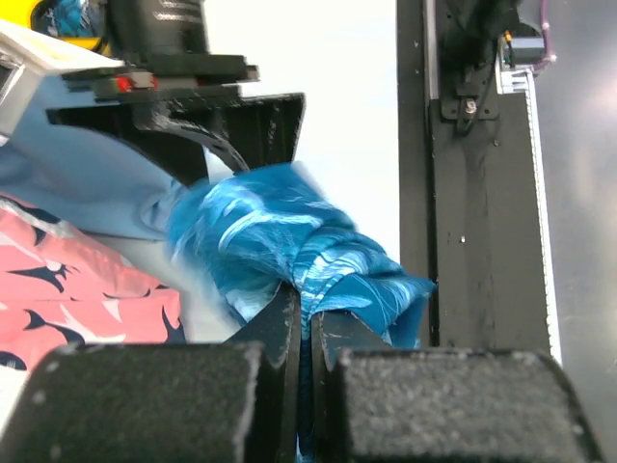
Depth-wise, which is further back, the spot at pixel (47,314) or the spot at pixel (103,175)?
The spot at pixel (47,314)

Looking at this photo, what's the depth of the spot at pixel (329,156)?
48.3 cm

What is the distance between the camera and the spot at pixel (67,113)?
22.9 cm

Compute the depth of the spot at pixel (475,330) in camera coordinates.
42.1 cm

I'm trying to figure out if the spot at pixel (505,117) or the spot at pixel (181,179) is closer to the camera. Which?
The spot at pixel (181,179)

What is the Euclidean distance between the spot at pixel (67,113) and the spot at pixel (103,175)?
15.8 cm

